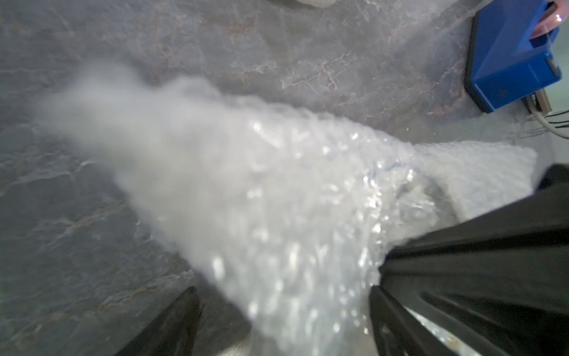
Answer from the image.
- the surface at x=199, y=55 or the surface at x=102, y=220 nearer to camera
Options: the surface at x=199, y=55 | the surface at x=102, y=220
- the surface at x=102, y=220
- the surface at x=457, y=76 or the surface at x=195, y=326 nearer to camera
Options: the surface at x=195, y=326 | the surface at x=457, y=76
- the surface at x=195, y=326
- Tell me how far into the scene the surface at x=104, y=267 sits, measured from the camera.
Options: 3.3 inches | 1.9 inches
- 3.3 inches
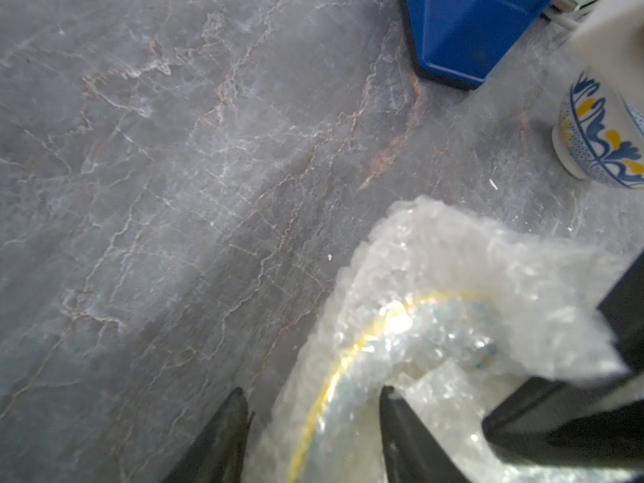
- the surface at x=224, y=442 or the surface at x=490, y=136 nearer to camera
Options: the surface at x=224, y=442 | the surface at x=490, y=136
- the surface at x=224, y=442
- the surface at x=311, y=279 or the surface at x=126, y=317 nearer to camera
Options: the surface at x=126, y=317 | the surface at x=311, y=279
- the surface at x=126, y=317
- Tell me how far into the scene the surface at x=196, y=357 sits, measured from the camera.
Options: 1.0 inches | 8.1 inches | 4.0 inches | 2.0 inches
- 4.0 inches
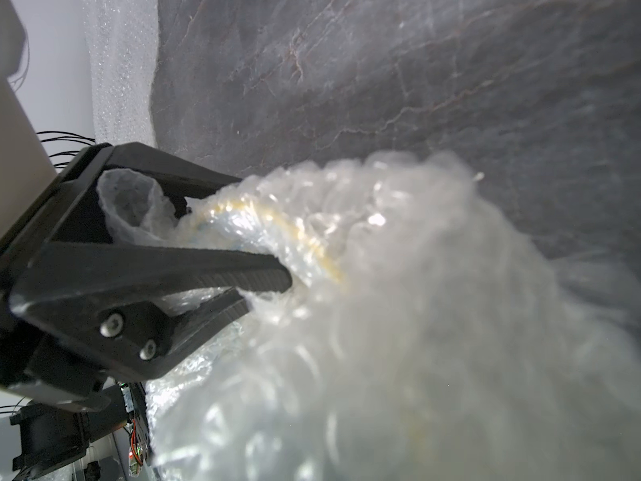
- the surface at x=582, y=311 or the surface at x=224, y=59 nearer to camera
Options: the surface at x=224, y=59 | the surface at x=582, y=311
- the surface at x=582, y=311
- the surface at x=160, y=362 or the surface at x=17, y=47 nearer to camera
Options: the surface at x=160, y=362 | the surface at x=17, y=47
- the surface at x=17, y=47
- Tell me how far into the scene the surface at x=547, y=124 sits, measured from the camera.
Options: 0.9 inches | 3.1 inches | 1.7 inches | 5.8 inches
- 3.1 inches
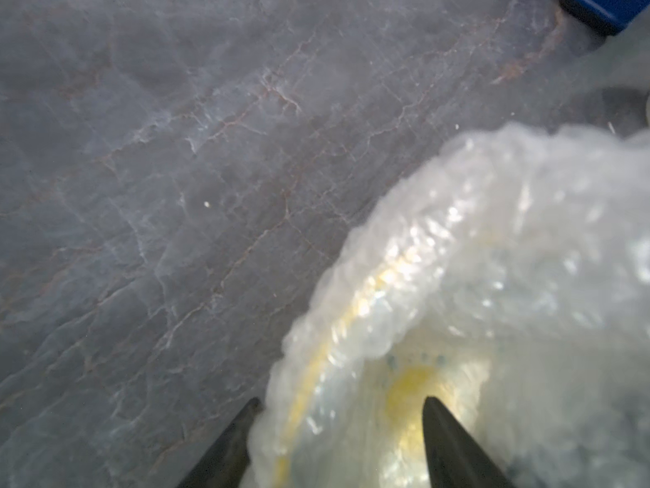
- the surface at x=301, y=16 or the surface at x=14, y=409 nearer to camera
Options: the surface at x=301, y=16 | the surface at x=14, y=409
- the surface at x=14, y=409
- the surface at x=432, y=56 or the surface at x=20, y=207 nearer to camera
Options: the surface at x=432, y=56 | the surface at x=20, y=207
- the surface at x=20, y=207
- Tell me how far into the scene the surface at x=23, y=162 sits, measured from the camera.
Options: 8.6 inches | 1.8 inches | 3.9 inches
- 3.9 inches
